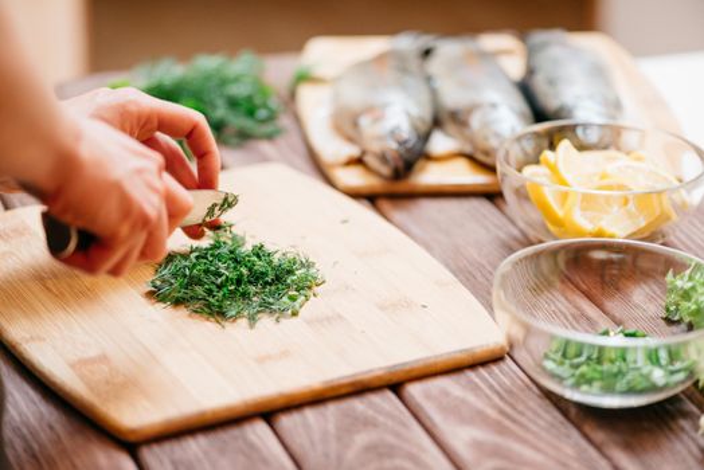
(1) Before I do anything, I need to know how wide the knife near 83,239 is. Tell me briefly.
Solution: roughly 24 millimetres
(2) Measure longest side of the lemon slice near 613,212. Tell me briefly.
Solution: About 74 millimetres.
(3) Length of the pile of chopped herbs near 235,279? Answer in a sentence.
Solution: That's around 118 millimetres.
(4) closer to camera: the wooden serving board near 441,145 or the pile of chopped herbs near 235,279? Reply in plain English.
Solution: The pile of chopped herbs, by the look of it.
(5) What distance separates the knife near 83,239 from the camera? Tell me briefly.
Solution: Roughly 1024 millimetres from the viewpoint.
